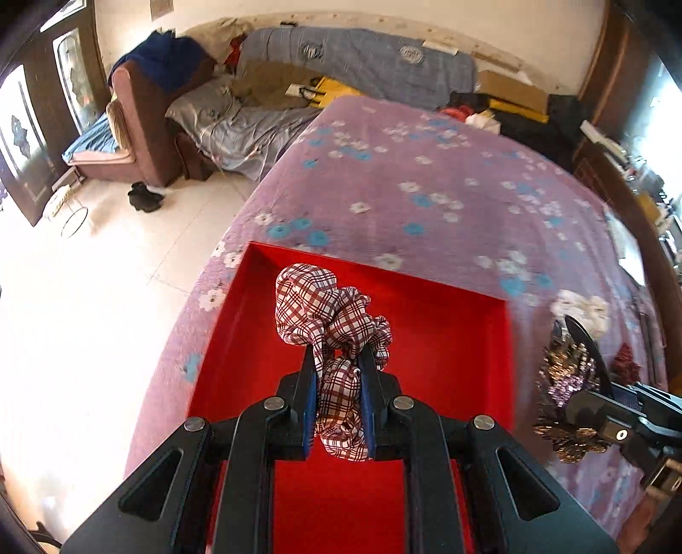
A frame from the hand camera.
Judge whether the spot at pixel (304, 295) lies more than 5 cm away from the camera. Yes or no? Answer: Yes.
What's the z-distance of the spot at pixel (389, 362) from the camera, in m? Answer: 0.202 m.
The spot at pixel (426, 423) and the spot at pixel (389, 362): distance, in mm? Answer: 138 mm.
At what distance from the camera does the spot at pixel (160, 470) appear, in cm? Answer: 4.5 cm.
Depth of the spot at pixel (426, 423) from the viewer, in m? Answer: 0.066 m.
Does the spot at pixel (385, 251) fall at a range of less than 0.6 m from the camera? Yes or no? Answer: Yes.
